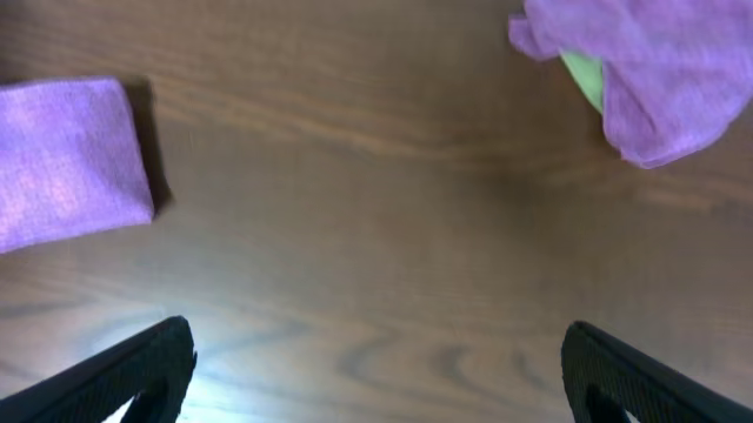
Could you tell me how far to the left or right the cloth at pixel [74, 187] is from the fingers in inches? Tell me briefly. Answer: Roughly 10 inches left for the cloth at pixel [74, 187].
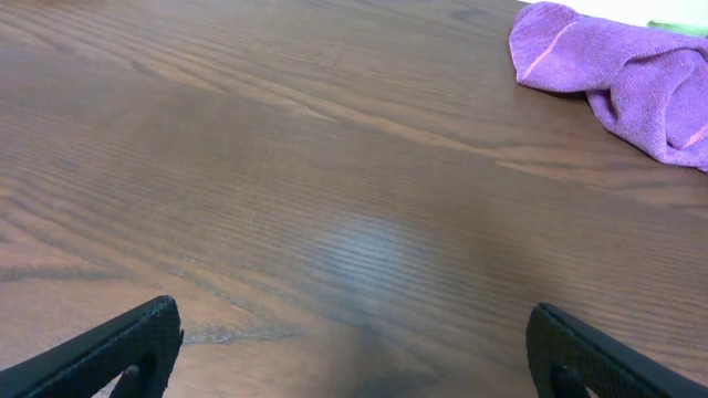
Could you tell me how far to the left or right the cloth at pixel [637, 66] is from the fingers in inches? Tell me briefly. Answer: Roughly 10 inches right for the cloth at pixel [637, 66].
